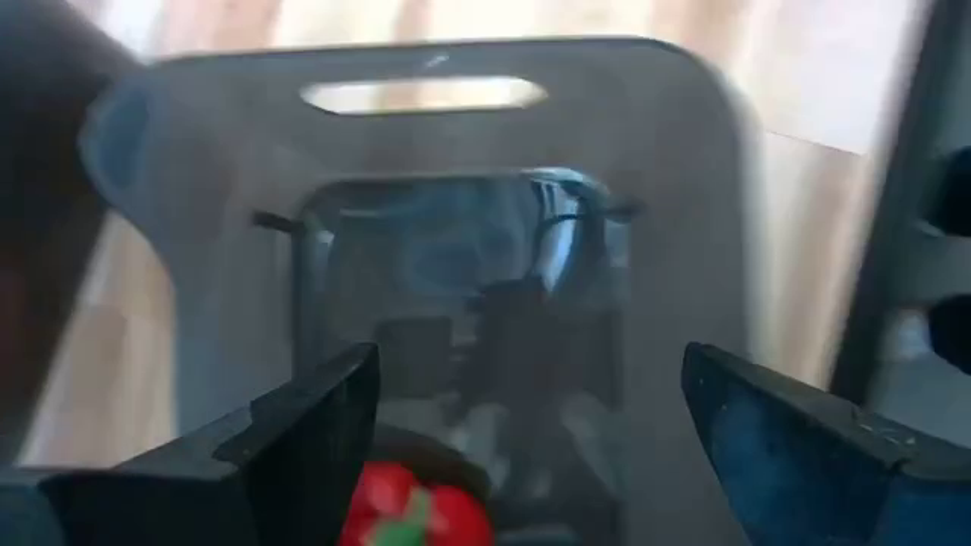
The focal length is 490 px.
<question>Is the smoky dark tub near (457, 197) farther from the gripper's fingertips than 20 cm, taking the shortest straight path? Answer yes or no.</question>
<answer>no</answer>
<question>quick one: does the red pepper near (410, 508) have to move left or right to line up with the gripper?</question>
<answer>right</answer>
<question>Which way, up or down in the image, would the smoky dark tub near (457, 197) have to slide to end up at the red pepper near (410, 508)?</question>
<answer>down</answer>
